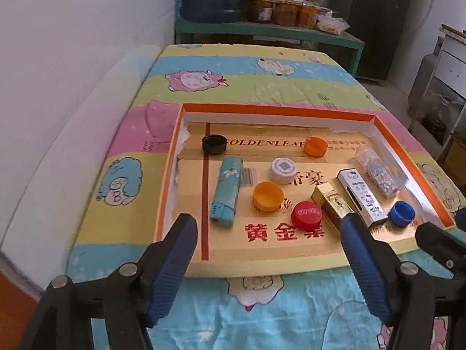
The width of the red cap at (307, 215) is 3.0 centimeters.
The red cap at (307, 215) is at a depth of 23.9 centimeters.
